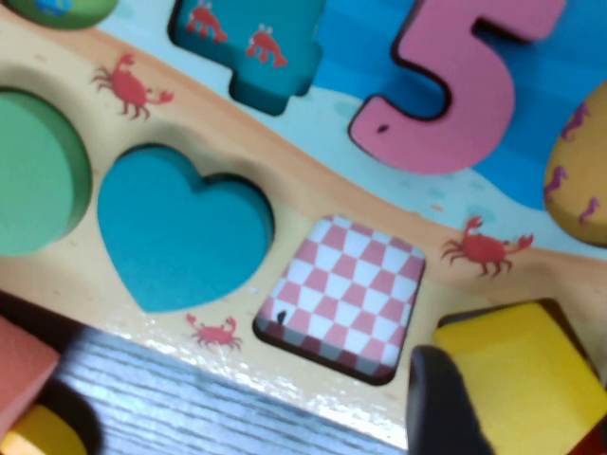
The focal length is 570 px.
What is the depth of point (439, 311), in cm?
9.8
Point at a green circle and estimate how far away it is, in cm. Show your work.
Location: (38, 171)
Edge pixels: (45, 103), (45, 245)
Size in the image = 245 - 103 = 142 px
Physical size ~ 2.3 cm
Distance from the camera = focal length * physical size / size in the image = 570 * 2.3 / 142 = 9.2 cm
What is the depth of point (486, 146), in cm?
8.6
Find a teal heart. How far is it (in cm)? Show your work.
Location: (181, 225)
Edge pixels: (97, 203), (253, 270)
Size in the image = sqrt((253 - 97)**2 + (270 - 203)**2) = 170 px
Physical size ~ 2.8 cm
Distance from the camera = focal length * physical size / size in the image = 570 * 2.8 / 170 = 9.4 cm
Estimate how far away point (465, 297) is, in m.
0.097
